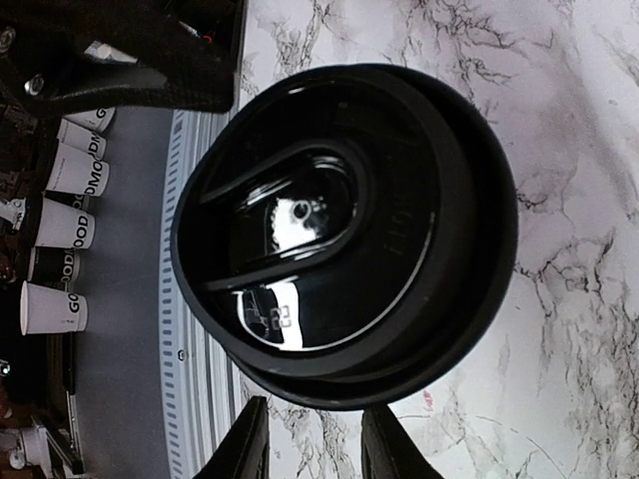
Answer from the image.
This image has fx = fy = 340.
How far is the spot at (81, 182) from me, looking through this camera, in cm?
Somewhere near 47.5 centimeters.
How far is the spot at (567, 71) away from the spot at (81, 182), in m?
Best guess: 0.620 meters.
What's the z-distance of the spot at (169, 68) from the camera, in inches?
Around 2.4 inches.
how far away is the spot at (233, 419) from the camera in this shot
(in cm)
Estimated at 24.4 centimeters.
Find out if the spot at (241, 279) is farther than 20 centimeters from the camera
nope
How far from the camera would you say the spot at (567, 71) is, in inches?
Around 5.6 inches.
